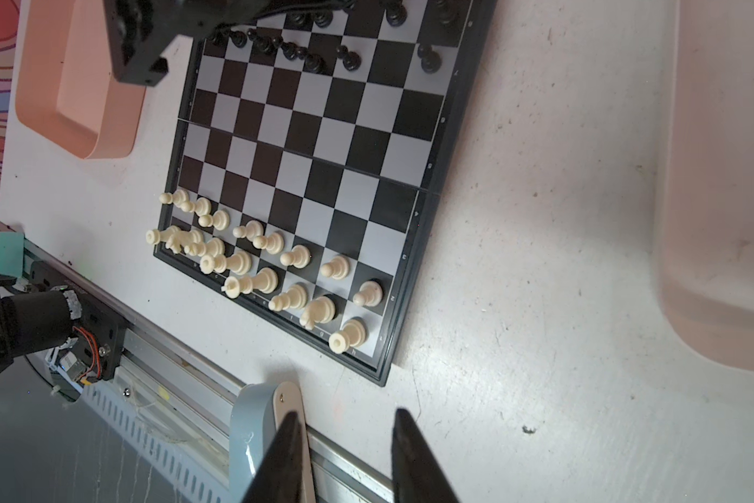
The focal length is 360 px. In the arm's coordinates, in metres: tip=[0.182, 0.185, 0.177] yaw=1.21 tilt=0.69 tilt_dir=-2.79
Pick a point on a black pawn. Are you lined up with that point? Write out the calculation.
Black pawn: pixel (428, 55)
Where the gripper would land, going straight down: (457, 312)
Error right in the picture ≈ -0.009 m
Error up in the picture ≈ 0.151 m
Picture right, in the arm's axes = (cos(yaw), sin(yaw)) = (cos(1.21), sin(1.21)) = (0.353, 0.936)
Picture up, in the arm's axes = (-sin(yaw), cos(yaw)) = (-0.936, 0.353)
Move = error right · picture right + error up · picture up = -0.009 · (0.353, 0.936) + 0.151 · (-0.936, 0.353) = (-0.145, 0.045) m
Goal = tip + move = (0.182, 0.185) + (-0.145, 0.045) = (0.037, 0.230) m
Length of the move = √((-0.145)² + 0.045²) = 0.152 m
Lined up (within 0.02 m)? 0.152 ≥ 0.02, so no
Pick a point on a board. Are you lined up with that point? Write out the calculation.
Board: pixel (319, 154)
Where the gripper would land, going straight down: (457, 312)
Error right in the picture ≈ -0.091 m
Error up in the picture ≈ 0.103 m
Picture right, in the arm's axes = (cos(yaw), sin(yaw)) = (cos(1.21), sin(1.21)) = (0.353, 0.936)
Picture up, in the arm's axes = (-sin(yaw), cos(yaw)) = (-0.936, 0.353)
Move = error right · picture right + error up · picture up = -0.091 · (0.353, 0.936) + 0.103 · (-0.936, 0.353) = (-0.129, -0.049) m
Goal = tip + move = (0.182, 0.185) + (-0.129, -0.049) = (0.053, 0.136) m
Length of the move = √((-0.129)² + (-0.049)²) = 0.138 m
Lined up (within 0.02 m)? 0.138 ≥ 0.02, so no
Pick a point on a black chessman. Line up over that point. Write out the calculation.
Black chessman: pixel (391, 3)
Where the gripper would land, going straight down: (457, 312)
Error right in the picture ≈ -0.030 m
Error up in the picture ≈ 0.185 m
Picture right, in the arm's axes = (cos(yaw), sin(yaw)) = (cos(1.21), sin(1.21)) = (0.353, 0.936)
Picture up, in the arm's axes = (-sin(yaw), cos(yaw)) = (-0.936, 0.353)
Move = error right · picture right + error up · picture up = -0.030 · (0.353, 0.936) + 0.185 · (-0.936, 0.353) = (-0.184, 0.037) m
Goal = tip + move = (0.182, 0.185) + (-0.184, 0.037) = (-0.002, 0.222) m
Length of the move = √((-0.184)² + 0.037²) = 0.188 m
Lined up before the move (within 0.02 m)? 0.188 ≥ 0.02, so no
